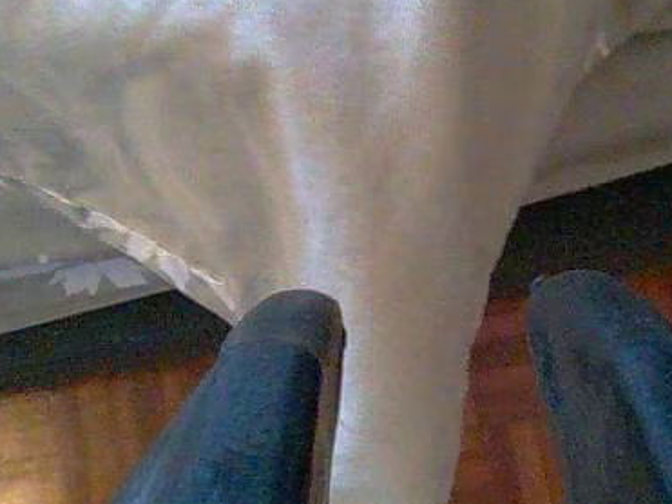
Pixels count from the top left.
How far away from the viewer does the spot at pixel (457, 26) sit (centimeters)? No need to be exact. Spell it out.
Fifteen centimetres.
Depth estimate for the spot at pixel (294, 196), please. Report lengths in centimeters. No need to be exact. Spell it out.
Seventeen centimetres.
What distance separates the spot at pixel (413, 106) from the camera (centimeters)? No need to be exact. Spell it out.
Fifteen centimetres.
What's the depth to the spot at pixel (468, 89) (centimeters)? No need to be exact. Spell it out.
Fifteen centimetres.
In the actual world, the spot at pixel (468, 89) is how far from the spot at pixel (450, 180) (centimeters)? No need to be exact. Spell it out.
Two centimetres.
